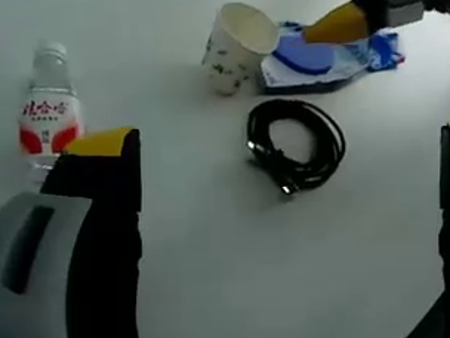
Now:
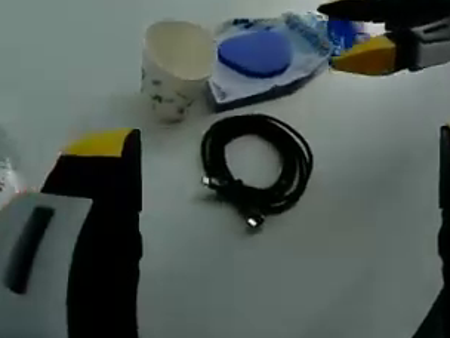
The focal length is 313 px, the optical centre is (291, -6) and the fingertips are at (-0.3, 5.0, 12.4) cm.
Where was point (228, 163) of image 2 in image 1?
[271, 135]
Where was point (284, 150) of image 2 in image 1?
[320, 135]
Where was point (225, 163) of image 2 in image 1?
[268, 135]
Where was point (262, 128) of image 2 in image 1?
[302, 114]
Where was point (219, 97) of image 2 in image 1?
[269, 81]
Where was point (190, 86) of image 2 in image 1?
[252, 60]
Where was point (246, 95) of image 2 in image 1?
[292, 84]
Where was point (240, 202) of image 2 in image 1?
[278, 171]
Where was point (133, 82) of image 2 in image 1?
[194, 55]
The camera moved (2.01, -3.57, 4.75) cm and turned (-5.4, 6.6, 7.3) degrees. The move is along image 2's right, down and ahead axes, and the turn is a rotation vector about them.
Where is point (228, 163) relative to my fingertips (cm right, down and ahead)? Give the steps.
In image 1: (271, 135)
Lens distortion: too large to triangulate
Depth ~ 25.9 cm
Right of the camera ~ -5.9 cm
Down from the camera ~ 15.8 cm
Offset = (right, down, depth) - fingertips = (-5.9, 15.8, 25.9) - (-0.3, 5.0, 12.4) = (-5.6, 10.8, 13.5) cm
Between the fingers? no
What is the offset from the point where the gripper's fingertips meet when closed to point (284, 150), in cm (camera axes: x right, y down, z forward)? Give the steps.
In image 1: (320, 135)
Lens distortion: too large to triangulate
Depth ~ 29.1 cm
Right of the camera ~ -0.6 cm
Down from the camera ~ 15.9 cm
Offset = (right, down, depth) - fingertips = (-0.6, 15.9, 29.1) - (-0.3, 5.0, 12.4) = (-0.3, 10.9, 16.7) cm
Between the fingers? no
